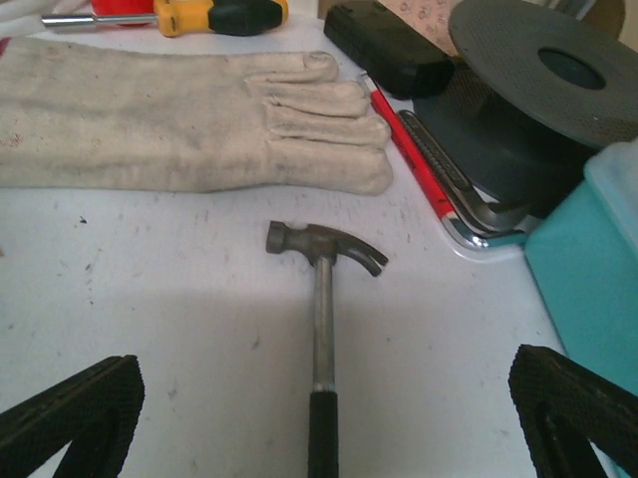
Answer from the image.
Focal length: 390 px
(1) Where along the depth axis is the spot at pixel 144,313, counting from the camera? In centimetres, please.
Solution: 17.7cm.
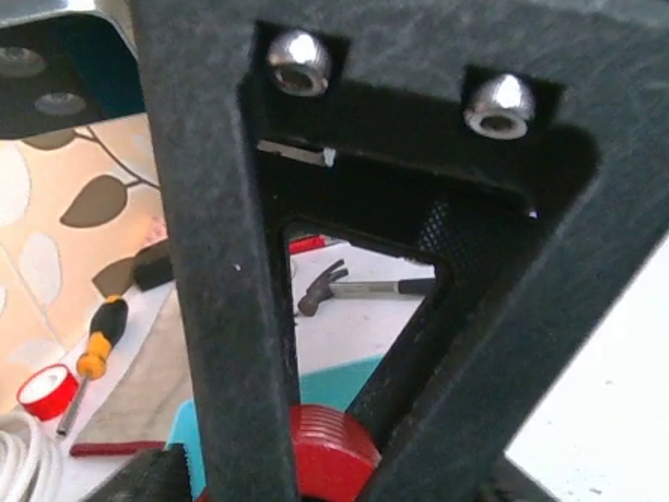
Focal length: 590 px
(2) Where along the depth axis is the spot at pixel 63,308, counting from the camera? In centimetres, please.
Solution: 64.8cm.
